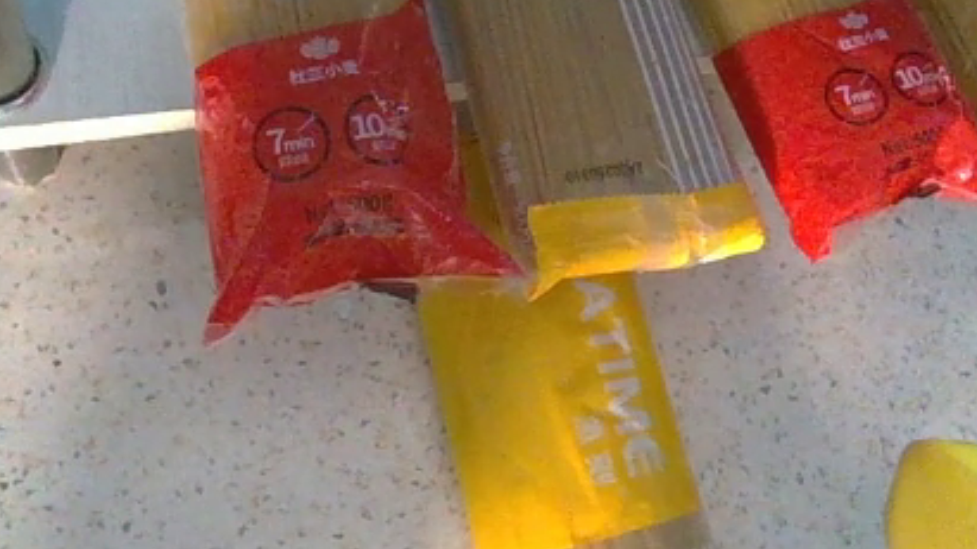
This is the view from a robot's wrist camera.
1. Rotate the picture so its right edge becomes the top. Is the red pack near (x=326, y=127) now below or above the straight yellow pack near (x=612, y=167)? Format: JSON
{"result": "below"}
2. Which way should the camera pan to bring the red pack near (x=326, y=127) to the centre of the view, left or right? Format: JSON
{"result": "left"}
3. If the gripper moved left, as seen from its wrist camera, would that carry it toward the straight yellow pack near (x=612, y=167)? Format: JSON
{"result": "no"}
